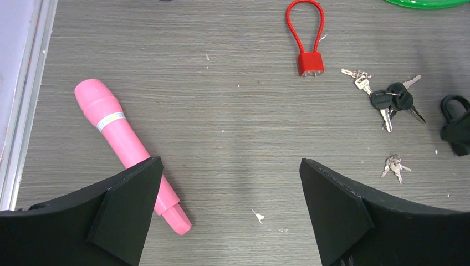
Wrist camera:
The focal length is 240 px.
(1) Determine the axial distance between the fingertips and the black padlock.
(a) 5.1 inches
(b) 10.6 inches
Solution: (a)
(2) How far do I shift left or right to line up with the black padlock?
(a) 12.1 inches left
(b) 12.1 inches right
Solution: (b)
